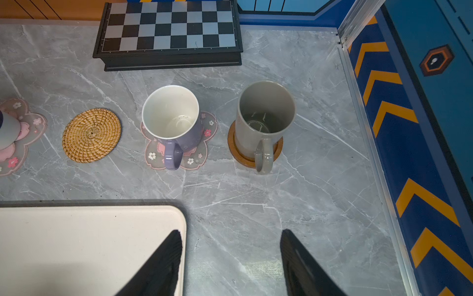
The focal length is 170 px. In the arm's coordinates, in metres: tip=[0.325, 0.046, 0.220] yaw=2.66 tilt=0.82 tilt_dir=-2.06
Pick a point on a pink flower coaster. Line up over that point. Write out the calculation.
Pink flower coaster: at (194, 158)
Spot straight below the gripper: (227, 218)
Offset right in the image ≈ -0.063 m
Offset up in the image ≈ 0.099 m
Image right, in the arm's axes = (cos(yaw), sin(yaw)) = (cos(2.66), sin(2.66)) = (-0.886, 0.463)
Image up, in the arm's axes = (-sin(yaw), cos(yaw)) = (-0.463, -0.886)
Move = offset right × image right + offset up × image up = -0.063 × (-0.886, 0.463) + 0.099 × (-0.463, -0.886) = (0.010, -0.117) m
Target = tip + move = (0.325, 0.046) + (0.010, -0.117) = (0.335, -0.071) m
Distance to move = √(0.010² + (-0.117)²) = 0.117 m
Lined up before the move (within 0.02 m)? 0.117 ≥ 0.02, so no
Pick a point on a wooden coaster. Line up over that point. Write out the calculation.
Wooden coaster: at (92, 132)
Spot straight below the gripper: (227, 218)
Offset right in the image ≈ -0.265 m
Offset up in the image ≈ 0.147 m
Image right, in the arm's axes = (cos(yaw), sin(yaw)) = (cos(2.66), sin(2.66)) = (-0.886, 0.463)
Image up, in the arm's axes = (-sin(yaw), cos(yaw)) = (-0.463, -0.886)
Move = offset right × image right + offset up × image up = -0.265 × (-0.886, 0.463) + 0.147 × (-0.463, -0.886) = (0.167, -0.253) m
Target = tip + move = (0.325, 0.046) + (0.167, -0.253) = (0.492, -0.207) m
Distance to move = √(0.167² + (-0.253)²) = 0.303 m
Lined up before the move (within 0.02 m)? 0.303 ≥ 0.02, so no
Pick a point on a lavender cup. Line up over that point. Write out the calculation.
Lavender cup: at (171, 110)
Spot straight below the gripper: (227, 218)
Offset right in the image ≈ -0.105 m
Offset up in the image ≈ 0.175 m
Image right, in the arm's axes = (cos(yaw), sin(yaw)) = (cos(2.66), sin(2.66)) = (-0.886, 0.463)
Image up, in the arm's axes = (-sin(yaw), cos(yaw)) = (-0.463, -0.886)
Move = offset right × image right + offset up × image up = -0.105 × (-0.886, 0.463) + 0.175 × (-0.463, -0.886) = (0.012, -0.204) m
Target = tip + move = (0.325, 0.046) + (0.012, -0.204) = (0.337, -0.158) m
Distance to move = √(0.012² + (-0.204)²) = 0.204 m
Lined up before the move (within 0.02 m)? 0.204 ≥ 0.02, so no
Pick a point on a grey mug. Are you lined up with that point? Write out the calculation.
Grey mug: at (266, 103)
Spot straight below the gripper: (227, 218)
Offset right in the image ≈ 0.065 m
Offset up in the image ≈ 0.168 m
Image right, in the arm's axes = (cos(yaw), sin(yaw)) = (cos(2.66), sin(2.66)) = (-0.886, 0.463)
Image up, in the arm's axes = (-sin(yaw), cos(yaw)) = (-0.463, -0.886)
Move = offset right × image right + offset up × image up = 0.065 × (-0.886, 0.463) + 0.168 × (-0.463, -0.886) = (-0.135, -0.119) m
Target = tip + move = (0.325, 0.046) + (-0.135, -0.119) = (0.190, -0.073) m
Distance to move = √((-0.135)² + (-0.119)²) = 0.180 m
Lined up (within 0.02 m)? 0.180 ≥ 0.02, so no
